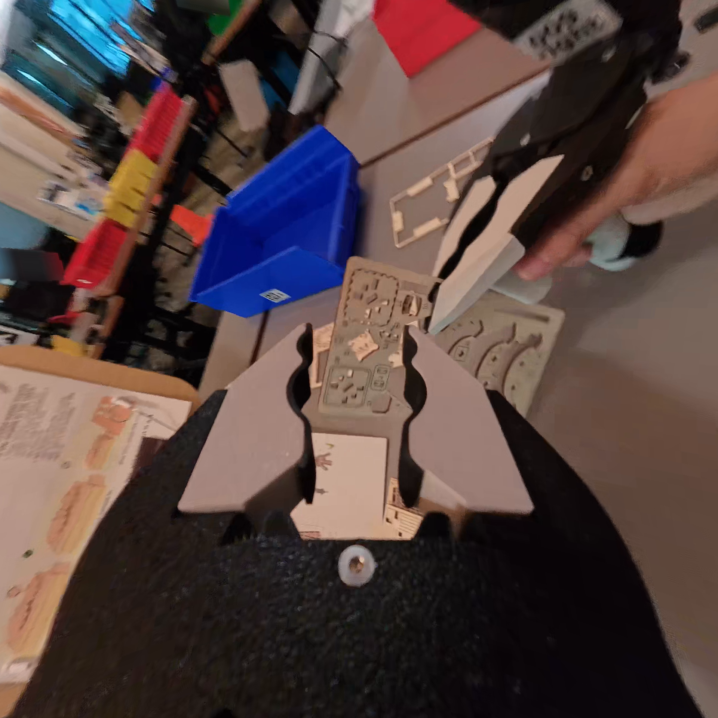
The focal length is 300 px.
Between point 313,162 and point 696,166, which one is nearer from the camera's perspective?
point 696,166

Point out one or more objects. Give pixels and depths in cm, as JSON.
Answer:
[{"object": "thin wooden parts sheet", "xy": [363, 349], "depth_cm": 17.3}, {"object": "grey table", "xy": [621, 485], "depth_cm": 20.3}, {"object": "blue bin", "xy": [279, 241], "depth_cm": 60.5}]

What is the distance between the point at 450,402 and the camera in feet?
0.294

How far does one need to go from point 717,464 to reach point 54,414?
57.8 centimetres

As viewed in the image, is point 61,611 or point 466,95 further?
point 466,95

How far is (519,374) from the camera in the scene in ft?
0.671

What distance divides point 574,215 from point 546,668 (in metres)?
0.179

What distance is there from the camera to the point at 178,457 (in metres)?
0.072

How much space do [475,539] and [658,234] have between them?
0.243 m

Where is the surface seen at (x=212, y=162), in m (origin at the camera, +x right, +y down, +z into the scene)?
(-1.898, -2.536, 3.895)

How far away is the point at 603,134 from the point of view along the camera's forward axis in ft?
0.418

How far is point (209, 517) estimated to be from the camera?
0.061 meters

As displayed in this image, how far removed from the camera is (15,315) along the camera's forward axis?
1946 millimetres

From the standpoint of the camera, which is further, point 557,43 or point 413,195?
point 413,195

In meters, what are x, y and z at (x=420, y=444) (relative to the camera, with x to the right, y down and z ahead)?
(0.016, 0.022, 0.076)

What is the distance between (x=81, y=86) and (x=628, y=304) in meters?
7.335

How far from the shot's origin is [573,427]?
0.228 m

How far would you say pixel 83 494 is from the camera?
33.3 centimetres
